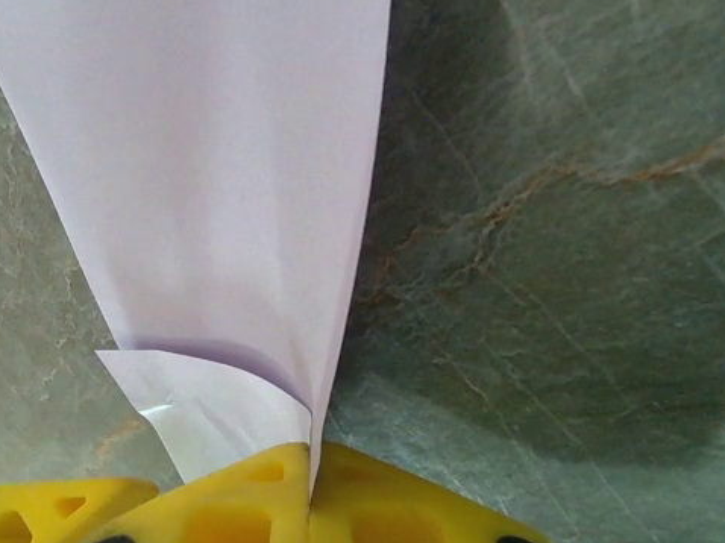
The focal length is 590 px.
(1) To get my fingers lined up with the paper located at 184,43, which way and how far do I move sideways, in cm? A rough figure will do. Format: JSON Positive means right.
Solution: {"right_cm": -2}
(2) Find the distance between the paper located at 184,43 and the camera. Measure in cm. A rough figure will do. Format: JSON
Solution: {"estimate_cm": 9}
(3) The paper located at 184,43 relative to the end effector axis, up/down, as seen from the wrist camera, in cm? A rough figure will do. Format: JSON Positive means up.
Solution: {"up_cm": 6}
